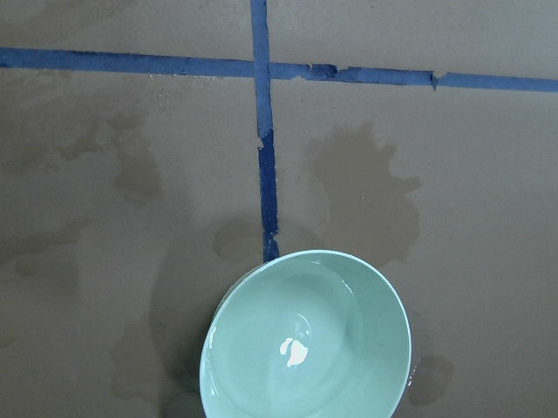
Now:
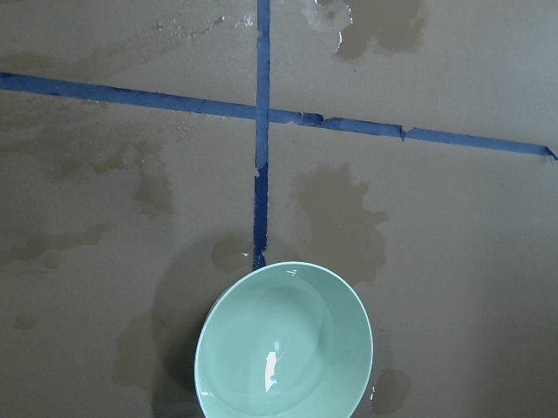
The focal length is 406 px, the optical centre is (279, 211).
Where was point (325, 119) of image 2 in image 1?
[339, 70]
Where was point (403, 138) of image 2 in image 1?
[434, 87]
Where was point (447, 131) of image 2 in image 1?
[488, 74]
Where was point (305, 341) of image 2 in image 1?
[330, 335]
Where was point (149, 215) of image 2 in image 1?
[135, 204]
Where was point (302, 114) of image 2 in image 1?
[311, 66]
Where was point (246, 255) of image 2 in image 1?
[254, 241]
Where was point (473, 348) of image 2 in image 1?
[523, 325]
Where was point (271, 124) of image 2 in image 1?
[273, 81]
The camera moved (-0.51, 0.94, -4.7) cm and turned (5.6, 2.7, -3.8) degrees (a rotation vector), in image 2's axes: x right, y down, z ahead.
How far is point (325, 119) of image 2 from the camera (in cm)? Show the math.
Same point in image 1: (339, 70)
Lens distortion: small
With the camera's turn undone = (339, 70) rotated by (-5.6, -2.7, 3.8) degrees = (326, 117)
Shift in y = 117 - 119 = -2 px, too small to triangulate
Estimated depth ~ 31.4 cm
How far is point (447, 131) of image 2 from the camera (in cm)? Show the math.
Same point in image 1: (488, 74)
Lens distortion: small
With the camera's turn undone = (488, 74) rotated by (-5.6, -2.7, 3.8) degrees = (466, 132)
Shift in x = 466 - 447 = 19 px
Pixels from centre = 466 - 279 = 187 px
Depth = (focal length * move right - pixels from centre * move ahead) / shift = (406 * (-0.51) - 187 * (-4.7)) / 19 = (-207.06 - (-878.9)) / 19 = 671.84 / 19 = 35.4 cm
